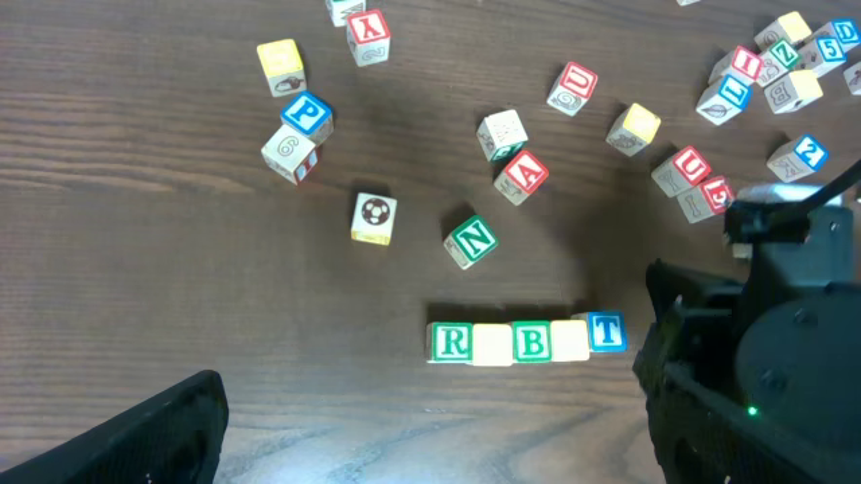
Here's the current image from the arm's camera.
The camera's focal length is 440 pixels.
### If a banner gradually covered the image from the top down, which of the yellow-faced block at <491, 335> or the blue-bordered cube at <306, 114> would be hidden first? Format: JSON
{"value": "the blue-bordered cube"}

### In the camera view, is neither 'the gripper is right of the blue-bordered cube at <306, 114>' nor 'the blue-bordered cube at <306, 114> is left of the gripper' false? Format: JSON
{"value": "yes"}

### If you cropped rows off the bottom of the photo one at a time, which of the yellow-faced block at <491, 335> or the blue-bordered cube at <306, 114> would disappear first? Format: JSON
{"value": "the yellow-faced block"}

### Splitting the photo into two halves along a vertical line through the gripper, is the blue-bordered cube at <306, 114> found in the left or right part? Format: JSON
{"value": "left"}

